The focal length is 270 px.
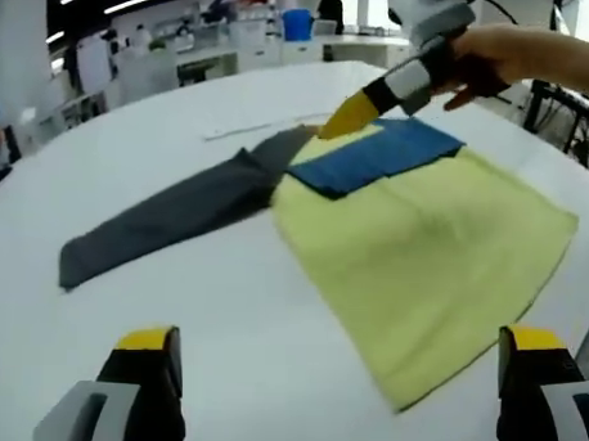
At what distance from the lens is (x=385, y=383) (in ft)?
0.51

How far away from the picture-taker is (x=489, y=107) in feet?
9.88

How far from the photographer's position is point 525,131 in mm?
489

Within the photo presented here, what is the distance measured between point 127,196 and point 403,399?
0.41m

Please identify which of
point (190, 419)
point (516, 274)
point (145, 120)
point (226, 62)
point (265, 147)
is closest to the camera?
point (190, 419)

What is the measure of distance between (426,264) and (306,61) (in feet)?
8.13

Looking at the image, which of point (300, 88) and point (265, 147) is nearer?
point (265, 147)

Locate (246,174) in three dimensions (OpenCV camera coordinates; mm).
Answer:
(-65, -61, 357)

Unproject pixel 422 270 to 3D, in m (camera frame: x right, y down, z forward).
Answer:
(0.114, 0.046, 0.225)

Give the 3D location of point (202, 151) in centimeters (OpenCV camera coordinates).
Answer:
(-15.9, -11.5, 43.6)

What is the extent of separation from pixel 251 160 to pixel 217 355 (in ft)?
0.89

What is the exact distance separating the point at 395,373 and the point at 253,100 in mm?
646

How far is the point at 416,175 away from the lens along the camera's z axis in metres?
0.34

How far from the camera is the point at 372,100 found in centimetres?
21.4

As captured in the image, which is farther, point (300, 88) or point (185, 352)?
point (300, 88)

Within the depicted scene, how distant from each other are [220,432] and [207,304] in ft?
0.36

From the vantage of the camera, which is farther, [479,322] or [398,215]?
[398,215]

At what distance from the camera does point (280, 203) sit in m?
0.31

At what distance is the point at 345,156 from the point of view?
37.9 centimetres

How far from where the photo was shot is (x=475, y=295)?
196 millimetres

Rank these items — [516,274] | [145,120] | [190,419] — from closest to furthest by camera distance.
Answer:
[190,419] < [516,274] < [145,120]

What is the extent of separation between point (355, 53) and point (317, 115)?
9.857 feet

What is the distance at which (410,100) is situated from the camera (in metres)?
0.21
